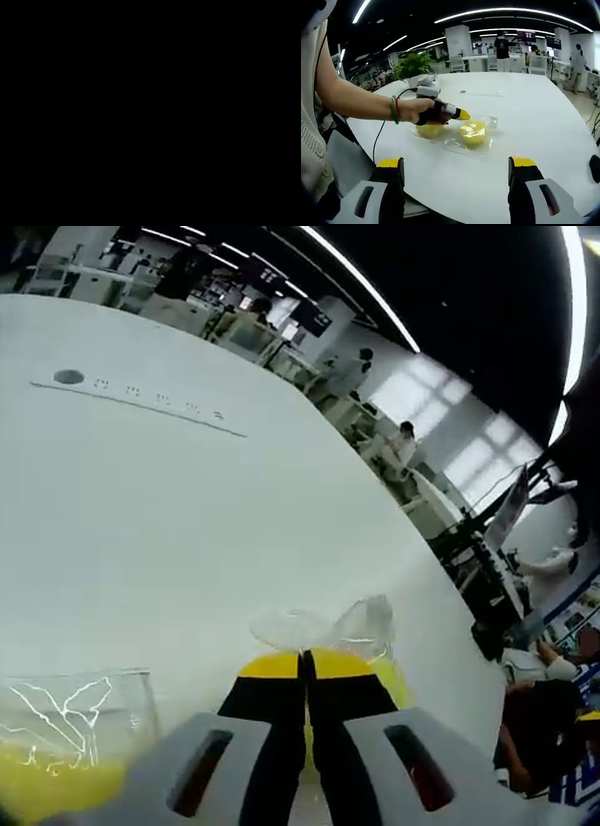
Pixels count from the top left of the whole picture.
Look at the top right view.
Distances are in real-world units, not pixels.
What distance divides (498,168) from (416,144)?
0.27 metres

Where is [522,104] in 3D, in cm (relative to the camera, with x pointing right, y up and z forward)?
(33.6, 3.6, 43.9)

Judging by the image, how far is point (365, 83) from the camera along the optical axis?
4.11m

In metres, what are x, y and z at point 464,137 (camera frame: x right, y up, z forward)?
(0.041, -0.073, 0.314)

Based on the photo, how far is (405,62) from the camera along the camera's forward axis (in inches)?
30.22

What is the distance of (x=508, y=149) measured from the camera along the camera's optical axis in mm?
262

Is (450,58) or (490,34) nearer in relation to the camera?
(450,58)

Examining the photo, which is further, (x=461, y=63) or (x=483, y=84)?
(x=461, y=63)

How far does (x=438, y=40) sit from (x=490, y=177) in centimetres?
583.5

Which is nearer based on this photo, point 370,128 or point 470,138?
point 470,138

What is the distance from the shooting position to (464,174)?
0.24m

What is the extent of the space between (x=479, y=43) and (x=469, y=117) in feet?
18.86

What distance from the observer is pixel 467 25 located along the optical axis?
428.6 centimetres

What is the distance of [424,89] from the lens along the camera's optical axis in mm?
305

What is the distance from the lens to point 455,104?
1.834 ft

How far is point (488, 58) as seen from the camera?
9.182 ft

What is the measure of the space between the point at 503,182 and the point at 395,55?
6109 millimetres

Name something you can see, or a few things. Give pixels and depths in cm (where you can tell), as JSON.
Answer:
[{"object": "black cable", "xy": [380, 131]}, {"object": "white table", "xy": [539, 122], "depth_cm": 31.0}, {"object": "potted plant", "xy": [413, 65], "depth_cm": 78.0}]
